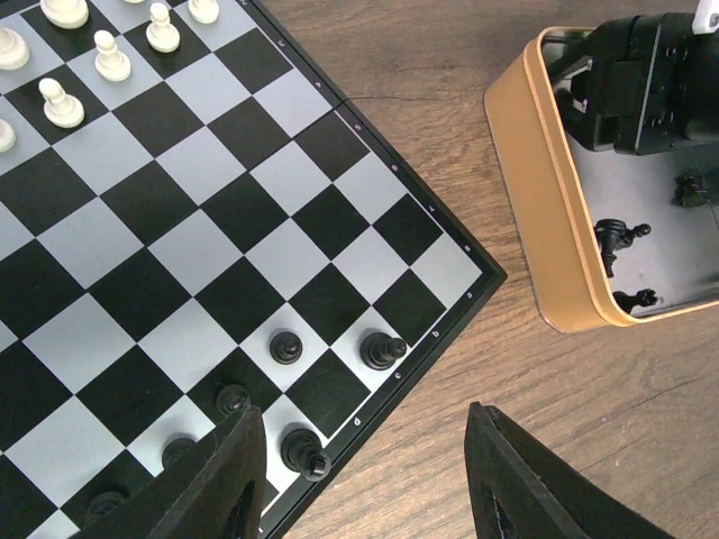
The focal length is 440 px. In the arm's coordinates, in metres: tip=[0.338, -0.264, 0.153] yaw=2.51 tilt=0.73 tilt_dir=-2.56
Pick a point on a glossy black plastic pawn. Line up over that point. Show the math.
Glossy black plastic pawn: at (285, 347)
Spot straight below the gripper: (288, 406)
Offset right in the picture ≈ -0.003 m
Offset up in the picture ≈ 0.026 m
Picture right, in the arm's axes = (cos(yaw), sin(yaw)) = (cos(2.51), sin(2.51)) = (-0.807, 0.590)
Picture up, in the arm's axes = (-sin(yaw), cos(yaw)) = (-0.590, -0.807)
Move = offset right * picture right + offset up * picture up = -0.003 * (-0.807, 0.590) + 0.026 * (-0.590, -0.807) = (-0.013, -0.023) m
Target = tip + move = (0.338, -0.264) + (-0.013, -0.023) = (0.325, -0.287) m
Distance to move = sqrt((-0.013)^2 + (-0.023)^2) = 0.026 m
Lined up to begin with (within 0.02 m)? 0.026 >= 0.02, so no
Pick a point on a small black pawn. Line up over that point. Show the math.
Small black pawn: at (380, 350)
Spot straight below the gripper: (288, 406)
Offset right in the picture ≈ 0.041 m
Offset up in the picture ≈ 0.025 m
Picture right, in the arm's axes = (cos(yaw), sin(yaw)) = (cos(2.51), sin(2.51)) = (-0.807, 0.590)
Picture up, in the arm's axes = (-sin(yaw), cos(yaw)) = (-0.590, -0.807)
Move = offset right * picture right + offset up * picture up = 0.041 * (-0.807, 0.590) + 0.025 * (-0.590, -0.807) = (-0.048, 0.004) m
Target = tip + move = (0.338, -0.264) + (-0.048, 0.004) = (0.290, -0.260) m
Distance to move = sqrt((-0.048)^2 + 0.004^2) = 0.048 m
Lined up to begin with (within 0.02 m)? 0.048 >= 0.02, so no
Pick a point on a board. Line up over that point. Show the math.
Board: at (223, 207)
Spot straight below the gripper: (288, 406)
Offset right in the picture ≈ -0.036 m
Offset up in the picture ≈ 0.097 m
Picture right, in the arm's axes = (cos(yaw), sin(yaw)) = (cos(2.51), sin(2.51)) = (-0.807, 0.590)
Picture up, in the arm's axes = (-sin(yaw), cos(yaw)) = (-0.590, -0.807)
Move = offset right * picture right + offset up * picture up = -0.036 * (-0.807, 0.590) + 0.097 * (-0.590, -0.807) = (-0.028, -0.100) m
Target = tip + move = (0.338, -0.264) + (-0.028, -0.100) = (0.310, -0.364) m
Distance to move = sqrt((-0.028)^2 + (-0.100)^2) = 0.104 m
Lined up to begin with (within 0.02 m)? 0.104 >= 0.02, so no
